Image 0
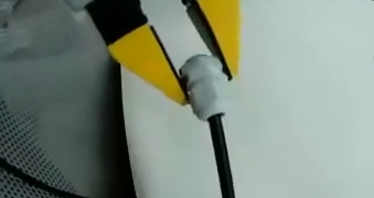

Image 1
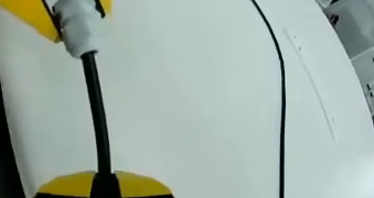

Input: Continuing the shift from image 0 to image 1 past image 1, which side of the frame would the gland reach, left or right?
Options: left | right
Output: left
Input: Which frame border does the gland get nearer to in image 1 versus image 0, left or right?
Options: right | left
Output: left
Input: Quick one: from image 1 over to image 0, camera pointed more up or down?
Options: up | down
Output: up
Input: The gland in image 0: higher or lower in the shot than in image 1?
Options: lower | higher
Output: lower
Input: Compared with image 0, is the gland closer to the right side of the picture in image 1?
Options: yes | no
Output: no
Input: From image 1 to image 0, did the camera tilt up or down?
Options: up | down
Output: up
